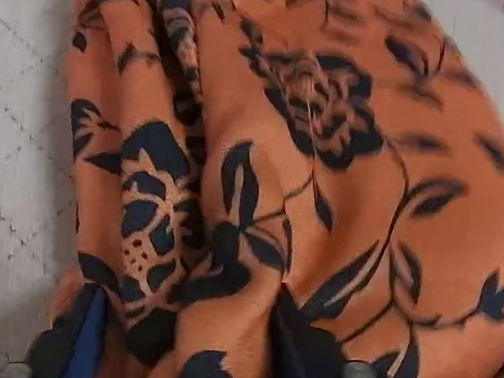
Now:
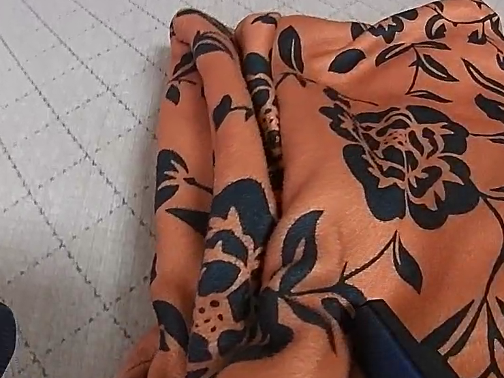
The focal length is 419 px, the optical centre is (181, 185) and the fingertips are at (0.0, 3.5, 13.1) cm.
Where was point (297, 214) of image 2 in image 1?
[228, 144]
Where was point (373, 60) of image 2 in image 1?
[280, 8]
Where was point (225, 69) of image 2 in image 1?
[131, 16]
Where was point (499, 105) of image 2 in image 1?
[405, 55]
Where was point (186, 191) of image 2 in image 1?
[100, 136]
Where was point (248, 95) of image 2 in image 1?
[156, 39]
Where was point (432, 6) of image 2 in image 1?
out of view
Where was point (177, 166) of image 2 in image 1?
[90, 113]
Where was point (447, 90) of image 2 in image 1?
[355, 39]
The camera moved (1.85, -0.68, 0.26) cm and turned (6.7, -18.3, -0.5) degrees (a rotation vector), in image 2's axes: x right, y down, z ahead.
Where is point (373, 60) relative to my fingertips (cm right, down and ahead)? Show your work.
Match in image 1: (280, 8)
Lens distortion: too large to triangulate
Depth ≈ 19.5 cm
Right of the camera ≈ 10.0 cm
Down from the camera ≈ -6.5 cm
Offset = (right, down, depth) - fingertips = (10.0, -6.5, 19.5) - (0.0, 3.5, 13.1) = (10.0, -10.0, 6.4) cm
Between the fingers? no
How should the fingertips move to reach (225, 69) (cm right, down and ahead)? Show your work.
Match in image 1: (131, 16)
Lens distortion: too large to triangulate
Depth ≈ 15.2 cm
Right of the camera = (x - centre x) * depth / focal length = (225 - 181) * 15.2 / 419 = 1.6 cm
Down from the camera = (y - centre y) * depth / focal length = (69 - 185) * 15.2 / 419 = -4.2 cm
Offset = (right, down, depth) - fingertips = (1.6, -4.2, 15.2) - (0.0, 3.5, 13.1) = (1.6, -7.7, 2.1) cm
Between the fingers? no
